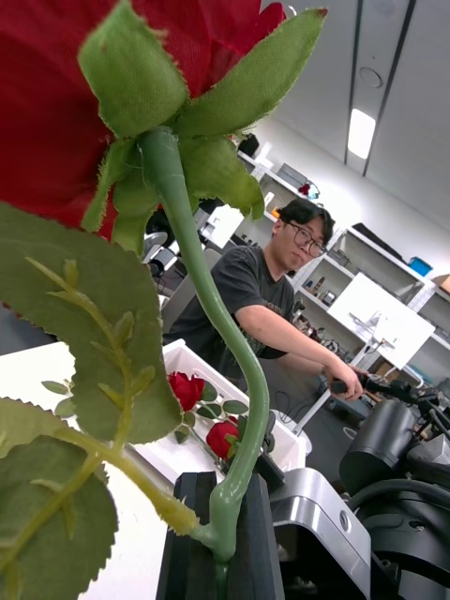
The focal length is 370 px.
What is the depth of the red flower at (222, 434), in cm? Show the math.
True size ≈ 6.1 cm
Endpoints: (214, 451), (229, 423)
Size in the image = √((229 - 214)² + (451 - 423)²) = 32 px
Distance = focal length · true size / size in the image = 370 · 6.1 / 32 = 70.5 cm
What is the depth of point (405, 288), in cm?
516.0
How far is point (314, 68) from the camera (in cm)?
376.9
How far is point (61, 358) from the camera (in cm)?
72.3
